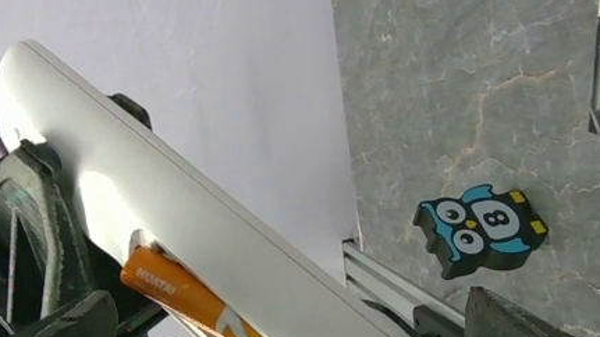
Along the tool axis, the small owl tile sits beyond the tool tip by 14.8 cm.
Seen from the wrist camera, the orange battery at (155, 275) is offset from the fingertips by 3.0 cm left.
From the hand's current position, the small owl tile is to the right.
